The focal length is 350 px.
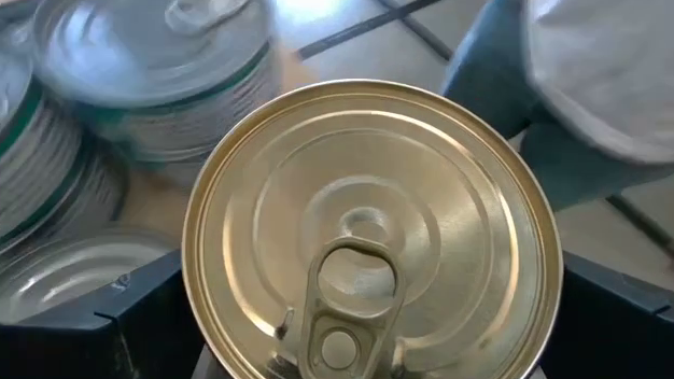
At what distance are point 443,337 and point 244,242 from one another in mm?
48

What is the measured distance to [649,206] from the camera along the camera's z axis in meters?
1.258

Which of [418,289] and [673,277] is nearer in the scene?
[418,289]

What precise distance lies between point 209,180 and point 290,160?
20 mm

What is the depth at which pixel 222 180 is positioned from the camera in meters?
0.084

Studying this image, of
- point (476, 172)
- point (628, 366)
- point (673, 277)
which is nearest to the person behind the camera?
point (628, 366)

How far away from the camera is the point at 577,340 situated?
75 millimetres

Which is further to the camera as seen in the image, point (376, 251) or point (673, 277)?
point (673, 277)

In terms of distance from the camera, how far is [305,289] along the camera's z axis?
0.078m

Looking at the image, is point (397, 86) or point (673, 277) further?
point (673, 277)

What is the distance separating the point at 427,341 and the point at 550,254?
0.034 metres

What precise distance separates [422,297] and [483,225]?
2.2cm

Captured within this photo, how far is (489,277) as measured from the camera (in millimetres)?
77

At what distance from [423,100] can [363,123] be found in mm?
18

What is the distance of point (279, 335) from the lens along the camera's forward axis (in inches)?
2.91

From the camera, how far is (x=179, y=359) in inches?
3.02

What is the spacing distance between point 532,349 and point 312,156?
0.209 feet

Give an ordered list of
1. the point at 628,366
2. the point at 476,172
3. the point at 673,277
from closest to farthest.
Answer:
the point at 628,366 < the point at 476,172 < the point at 673,277

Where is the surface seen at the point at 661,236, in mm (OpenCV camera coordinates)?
(1132, 163, 1202)

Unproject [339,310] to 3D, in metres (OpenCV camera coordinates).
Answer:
(0.001, 0.025, 0.072)

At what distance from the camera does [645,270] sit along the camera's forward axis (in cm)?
114.2

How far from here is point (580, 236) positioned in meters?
1.188

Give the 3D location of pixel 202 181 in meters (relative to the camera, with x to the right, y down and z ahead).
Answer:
(-0.032, -0.002, 0.083)
